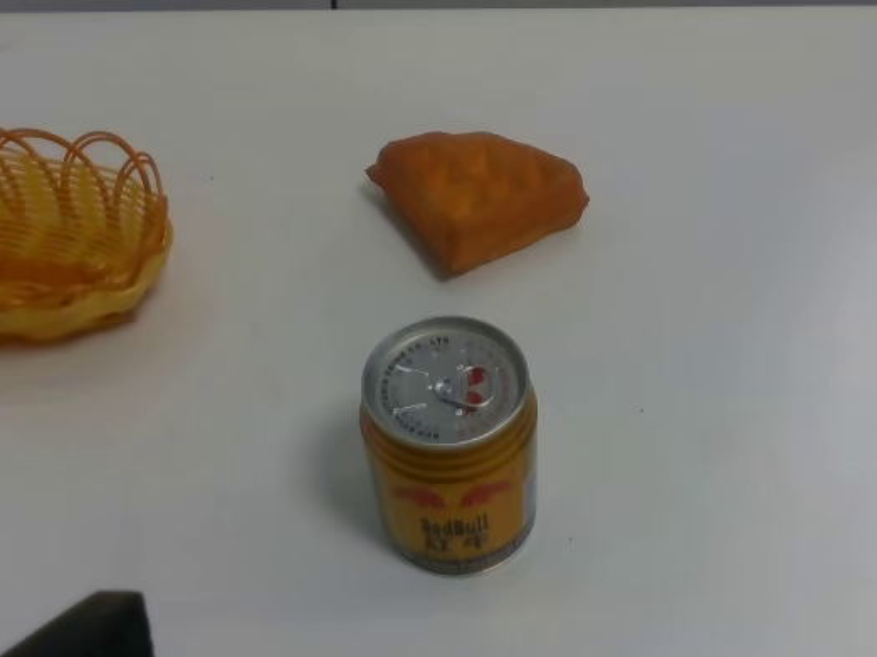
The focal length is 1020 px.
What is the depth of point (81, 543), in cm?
41.5
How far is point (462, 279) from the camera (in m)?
0.515
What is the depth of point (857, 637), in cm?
39.5
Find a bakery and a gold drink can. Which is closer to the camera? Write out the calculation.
Bakery: at (479, 197), depth ≈ 49.7 cm
Gold drink can: at (451, 444), depth ≈ 34.5 cm
Depths: 34.5 < 49.7
Closer: gold drink can
